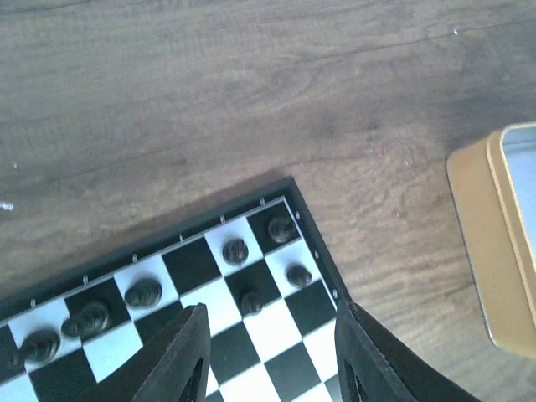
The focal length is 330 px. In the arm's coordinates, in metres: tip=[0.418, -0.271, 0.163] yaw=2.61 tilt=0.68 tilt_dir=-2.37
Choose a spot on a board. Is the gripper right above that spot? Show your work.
Board: pixel (272, 351)
Going straight down, the gripper lands at: (231, 297)
Gap right in the image ≈ 0.029 m
Gap up in the image ≈ -0.036 m
Image right, in the arm's axes = (cos(yaw), sin(yaw)) = (cos(2.61), sin(2.61)) = (-0.862, 0.507)
Image up, in the arm's axes = (-sin(yaw), cos(yaw)) = (-0.507, -0.862)
Move = gap right · image right + gap up · image up = 0.029 · (-0.862, 0.507) + (-0.036) · (-0.507, -0.862) = (-0.007, 0.046) m
Goal = tip + move = (0.418, -0.271) + (-0.007, 0.046) = (0.411, -0.225) m
Distance to move = √((-0.007)² + 0.046²) = 0.047 m
Lined up (within 0.02 m)? 0.047 ≥ 0.02, so no
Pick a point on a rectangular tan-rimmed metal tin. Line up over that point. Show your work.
Rectangular tan-rimmed metal tin: pixel (494, 196)
Going straight down, the gripper lands at: (231, 297)
Gap right in the image ≈ 0.195 m
Gap up in the image ≈ 0.072 m
Image right, in the arm's axes = (cos(yaw), sin(yaw)) = (cos(2.61), sin(2.61)) = (-0.862, 0.507)
Image up, in the arm's axes = (-sin(yaw), cos(yaw)) = (-0.507, -0.862)
Move = gap right · image right + gap up · image up = 0.195 · (-0.862, 0.507) + 0.072 · (-0.507, -0.862) = (-0.205, 0.037) m
Goal = tip + move = (0.418, -0.271) + (-0.205, 0.037) = (0.213, -0.234) m
Distance to move = √((-0.205)² + 0.037²) = 0.208 m
Already lined up (within 0.02 m)? 0.208 ≥ 0.02, so no
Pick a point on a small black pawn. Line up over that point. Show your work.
Small black pawn: pixel (144, 295)
Going straight down, the gripper lands at: (231, 297)
Gap right in the image ≈ -0.056 m
Gap up in the image ≈ 0.002 m
Image right, in the arm's axes = (cos(yaw), sin(yaw)) = (cos(2.61), sin(2.61)) = (-0.862, 0.507)
Image up, in the arm's axes = (-sin(yaw), cos(yaw)) = (-0.507, -0.862)
Move = gap right · image right + gap up · image up = -0.056 · (-0.862, 0.507) + 0.002 · (-0.507, -0.862) = (0.047, -0.030) m
Goal = tip + move = (0.418, -0.271) + (0.047, -0.030) = (0.465, -0.301) m
Distance to move = √(0.047² + (-0.030)²) = 0.056 m
Already lined up (within 0.02 m)? 0.056 ≥ 0.02, so no
